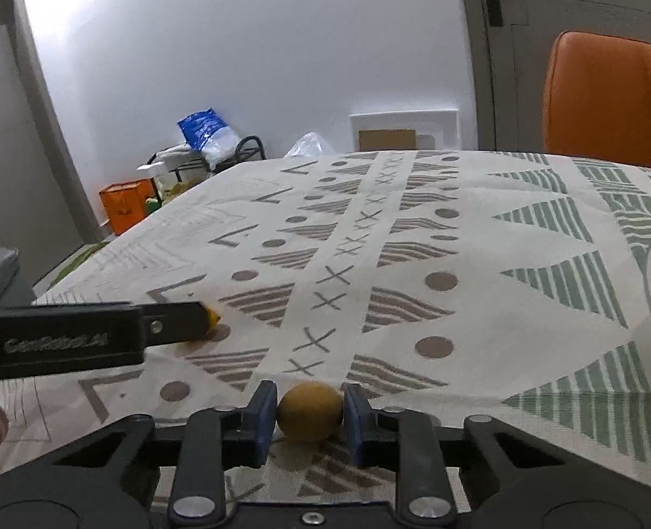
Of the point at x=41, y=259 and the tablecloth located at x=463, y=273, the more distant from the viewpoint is the point at x=41, y=259.
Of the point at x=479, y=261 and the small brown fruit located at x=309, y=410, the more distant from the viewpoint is the point at x=479, y=261.
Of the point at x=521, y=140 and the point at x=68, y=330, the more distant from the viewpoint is the point at x=521, y=140.
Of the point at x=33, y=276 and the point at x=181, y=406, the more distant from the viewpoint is the point at x=33, y=276.
